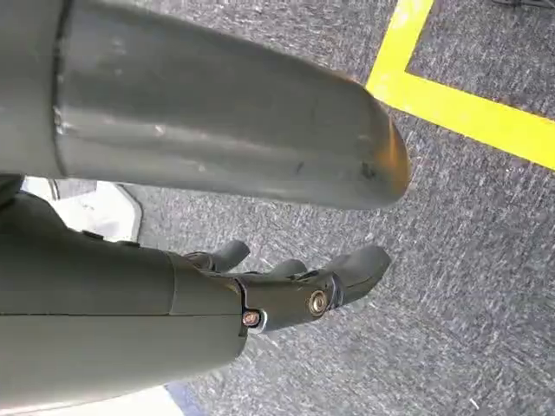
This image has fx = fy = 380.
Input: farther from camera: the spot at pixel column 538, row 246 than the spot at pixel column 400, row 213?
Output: Nope
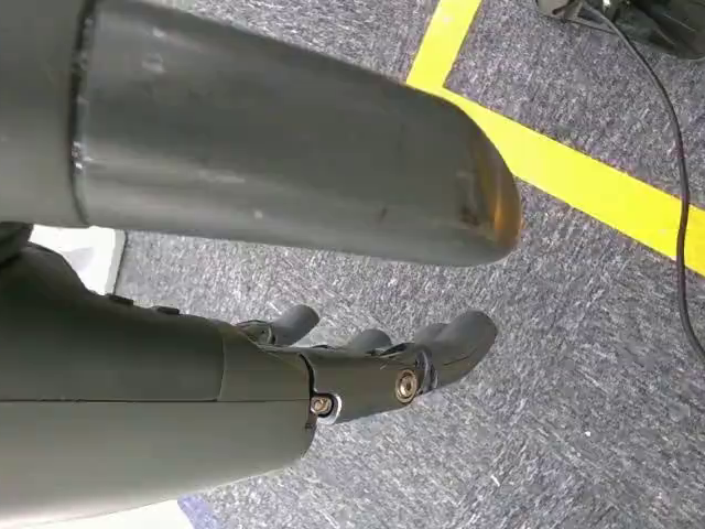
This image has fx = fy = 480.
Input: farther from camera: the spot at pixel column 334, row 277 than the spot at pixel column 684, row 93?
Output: Yep
